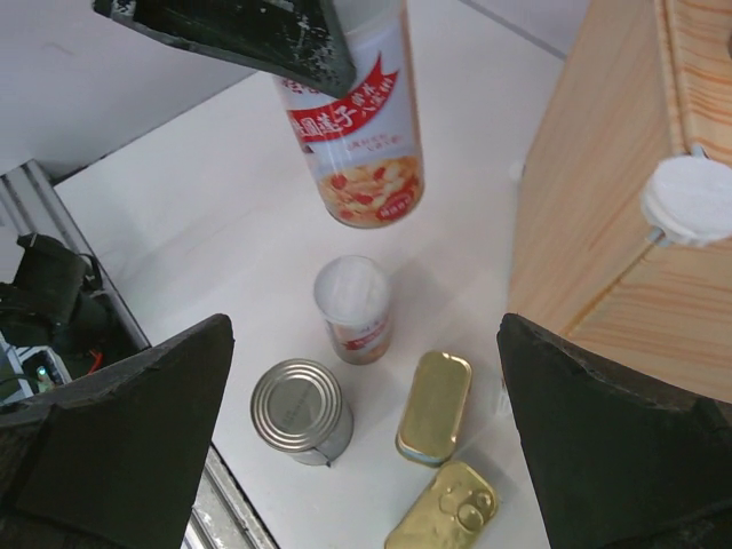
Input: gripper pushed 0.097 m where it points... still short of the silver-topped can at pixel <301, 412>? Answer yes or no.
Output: No.
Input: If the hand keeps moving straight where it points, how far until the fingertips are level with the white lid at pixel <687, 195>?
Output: 0.04 m.
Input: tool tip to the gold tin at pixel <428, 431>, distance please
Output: 0.27 m.
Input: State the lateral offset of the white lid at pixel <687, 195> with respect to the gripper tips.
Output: Right: 0.12 m.
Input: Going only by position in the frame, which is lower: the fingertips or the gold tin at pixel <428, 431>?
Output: The gold tin at pixel <428, 431>.
